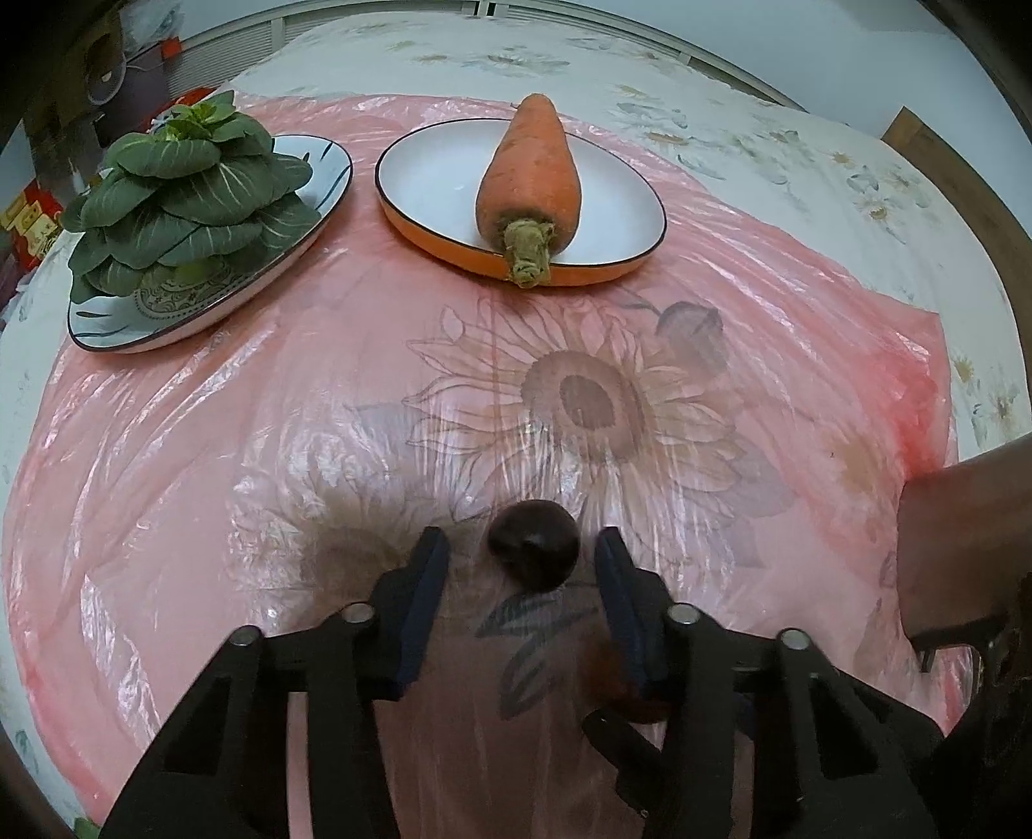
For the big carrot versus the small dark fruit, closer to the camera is the small dark fruit.
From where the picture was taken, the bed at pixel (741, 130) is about 46 cm away.
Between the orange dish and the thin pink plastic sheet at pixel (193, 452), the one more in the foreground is the thin pink plastic sheet.
